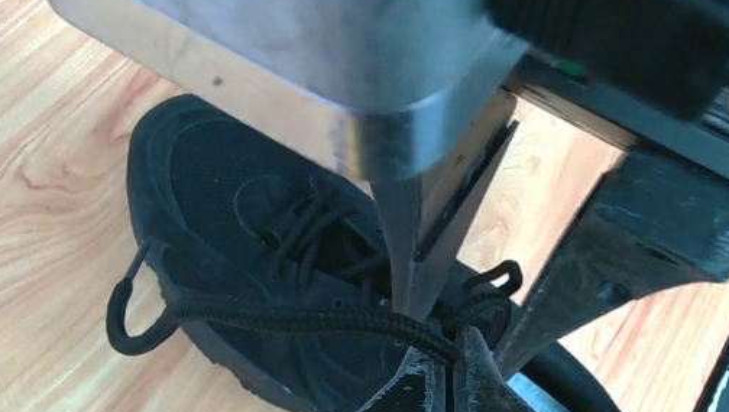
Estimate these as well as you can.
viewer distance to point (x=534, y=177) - 383 mm
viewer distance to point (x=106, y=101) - 351 mm
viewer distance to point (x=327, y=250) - 264 mm
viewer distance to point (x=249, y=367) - 289 mm
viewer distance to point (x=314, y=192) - 273 mm
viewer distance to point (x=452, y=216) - 172 mm
